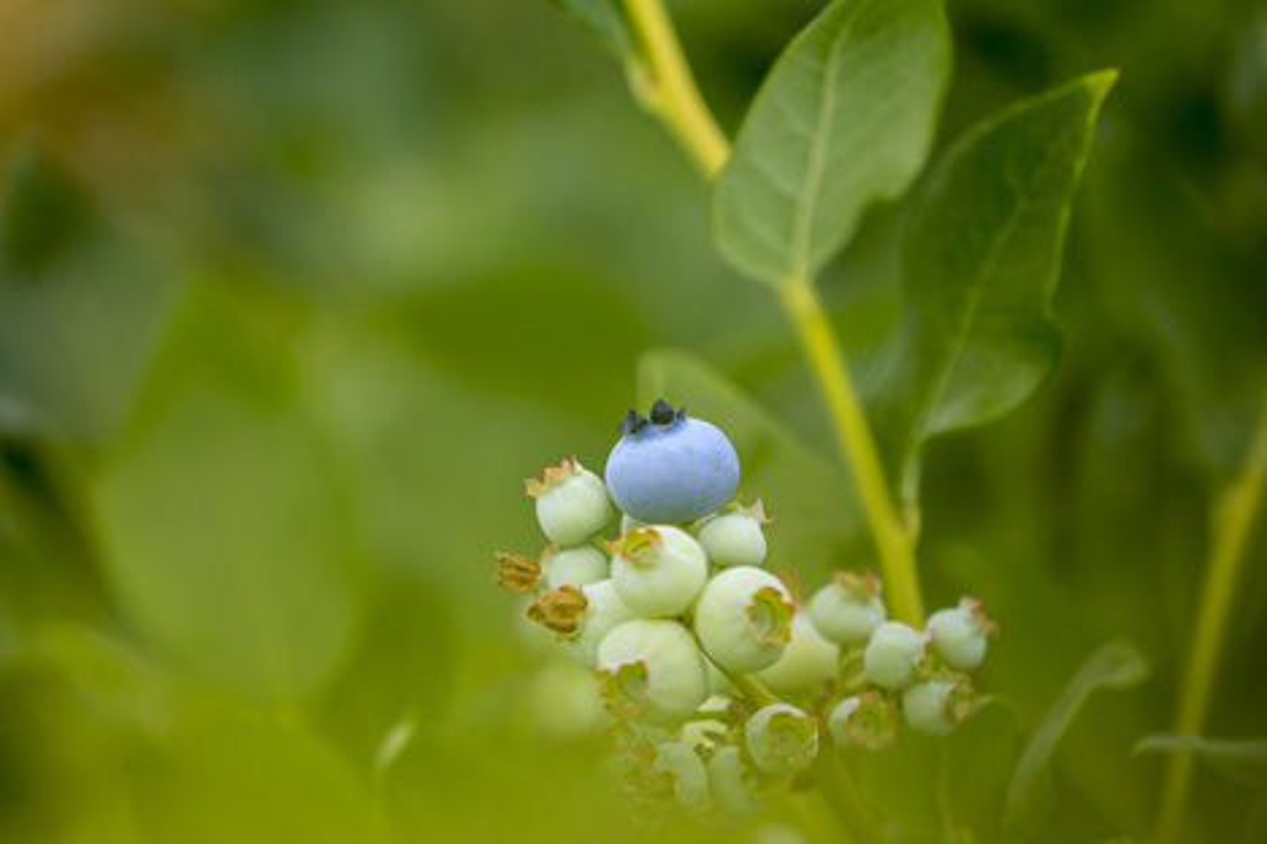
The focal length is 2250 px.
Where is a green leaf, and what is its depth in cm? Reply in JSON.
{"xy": [984, 271], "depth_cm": 28.0}
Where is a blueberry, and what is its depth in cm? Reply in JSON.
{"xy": [670, 466], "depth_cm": 22.4}
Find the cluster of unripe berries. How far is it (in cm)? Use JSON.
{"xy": [721, 623], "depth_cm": 21.9}
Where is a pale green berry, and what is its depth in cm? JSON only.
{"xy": [653, 672], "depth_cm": 21.8}
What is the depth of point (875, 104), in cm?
29.2
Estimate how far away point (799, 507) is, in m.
0.294
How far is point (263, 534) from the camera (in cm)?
34.1
